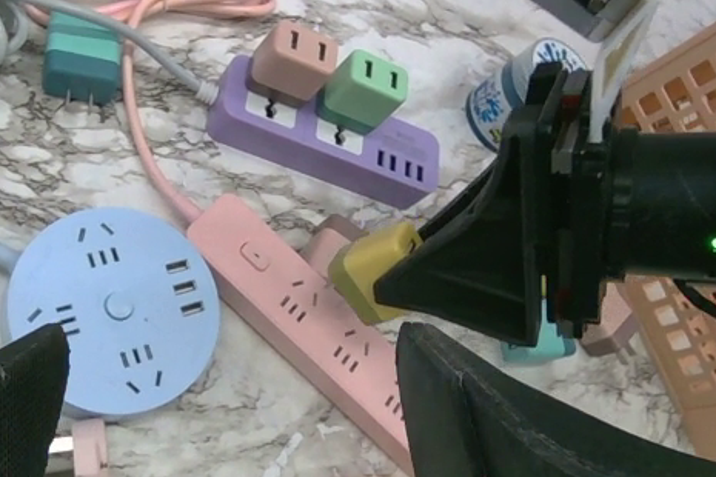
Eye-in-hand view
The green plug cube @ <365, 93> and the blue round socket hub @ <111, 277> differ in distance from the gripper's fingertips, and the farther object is the green plug cube.
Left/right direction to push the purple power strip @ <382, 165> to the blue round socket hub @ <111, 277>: left.
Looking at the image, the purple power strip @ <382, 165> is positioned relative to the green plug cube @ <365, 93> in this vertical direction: down.
